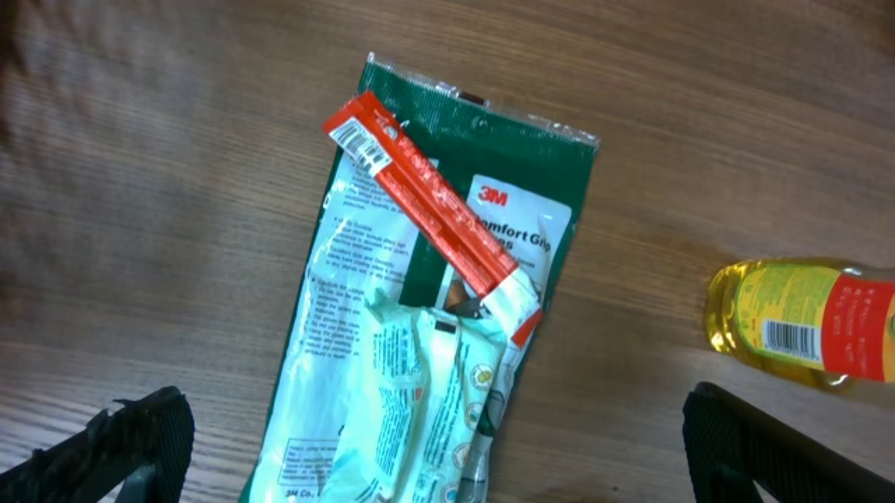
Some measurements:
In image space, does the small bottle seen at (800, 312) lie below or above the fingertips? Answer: In the image, the small bottle seen at (800, 312) is above the fingertips.
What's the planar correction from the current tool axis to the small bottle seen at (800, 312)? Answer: The sideways and vertical offset from the gripper's axis to the small bottle seen at (800, 312) is 0.170 m to the right and 0.049 m down.
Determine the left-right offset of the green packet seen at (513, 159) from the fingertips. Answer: With respect to the gripper tips, the lateral displacement of the green packet seen at (513, 159) is 0.037 m to the right.
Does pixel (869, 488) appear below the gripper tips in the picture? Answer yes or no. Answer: Yes.
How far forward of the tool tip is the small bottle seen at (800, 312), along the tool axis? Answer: Measured along the approach axis, the fingertips are short of the small bottle seen at (800, 312) by 0.111 m.
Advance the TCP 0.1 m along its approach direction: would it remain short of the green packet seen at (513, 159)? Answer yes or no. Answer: yes
